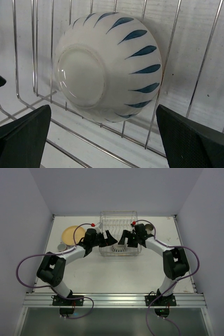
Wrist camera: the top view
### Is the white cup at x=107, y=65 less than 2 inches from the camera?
no

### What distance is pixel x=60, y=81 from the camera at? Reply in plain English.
From the lens, pixel x=60, y=81 is about 17.3 centimetres away.

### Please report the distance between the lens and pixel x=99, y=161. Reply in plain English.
From where the picture was taken, pixel x=99, y=161 is about 28.5 centimetres away.

